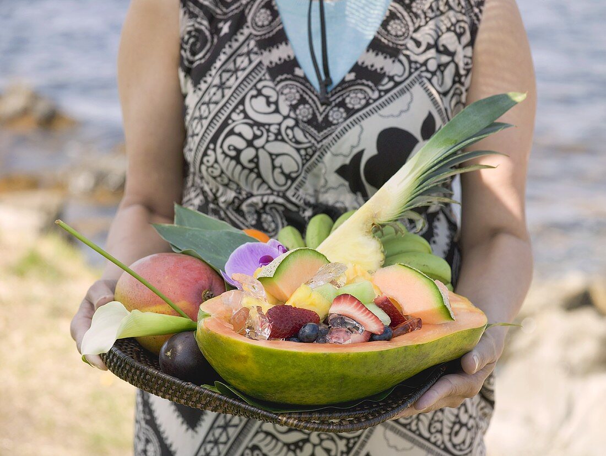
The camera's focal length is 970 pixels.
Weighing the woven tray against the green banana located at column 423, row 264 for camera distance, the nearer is the woven tray.
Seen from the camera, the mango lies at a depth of 941 mm.
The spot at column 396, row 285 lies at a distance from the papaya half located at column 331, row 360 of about 130 mm.
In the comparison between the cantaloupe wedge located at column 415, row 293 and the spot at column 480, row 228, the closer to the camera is the cantaloupe wedge located at column 415, row 293.
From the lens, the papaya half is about 809 mm away.
